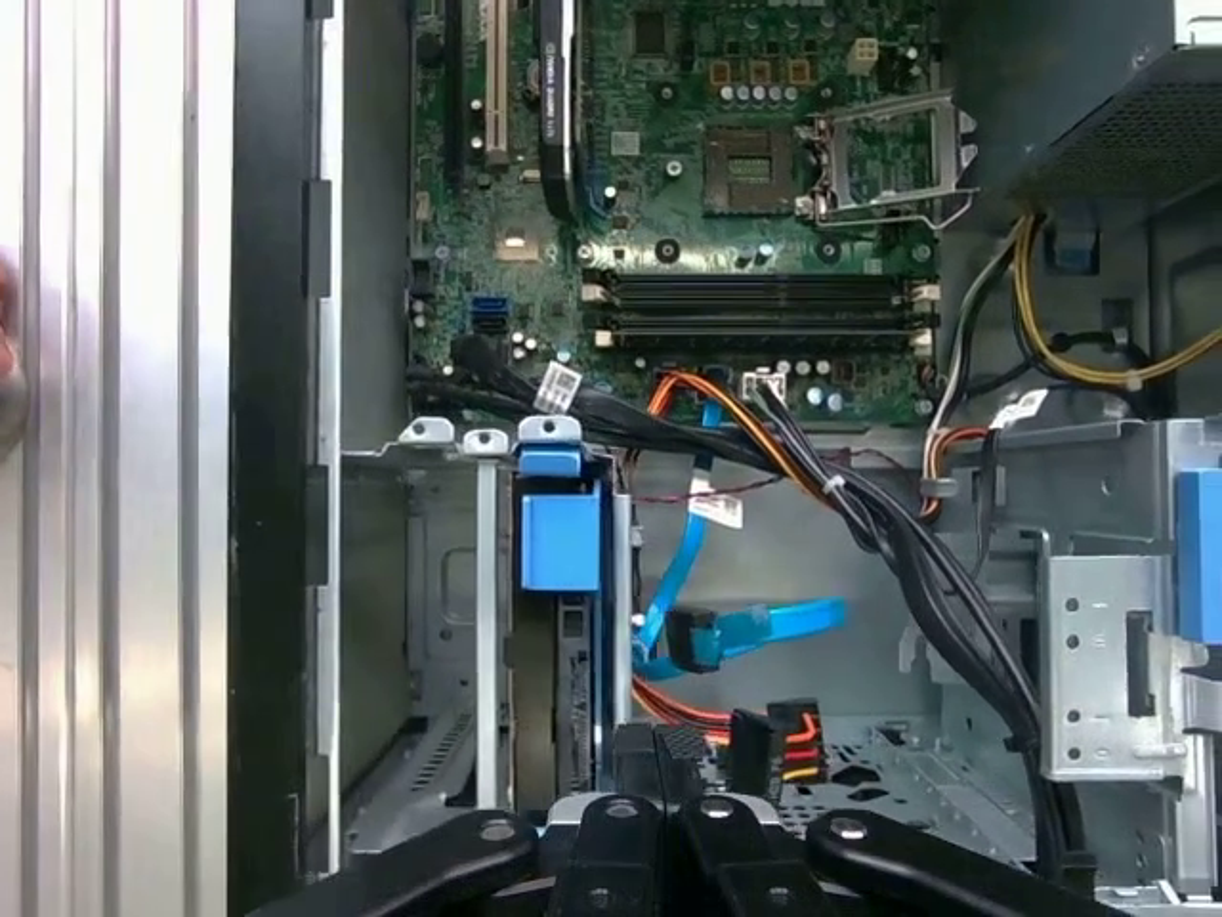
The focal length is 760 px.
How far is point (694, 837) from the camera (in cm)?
10.8
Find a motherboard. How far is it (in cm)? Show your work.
Location: (634, 176)
Edge pixels: (412, 207), (912, 214)
Span in the image = √((912 - 412)² + (214 - 207)²) = 500 px
Real span ≈ 22.9 cm
Depth = focal length × real span / span in the image = 760 × 22.9 / 500 = 34.8 cm
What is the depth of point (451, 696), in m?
0.361
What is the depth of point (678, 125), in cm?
35.4
